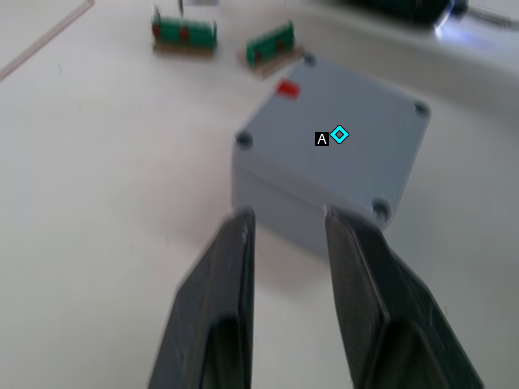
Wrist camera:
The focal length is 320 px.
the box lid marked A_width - 70 millimeters
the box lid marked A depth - 140 millimeters
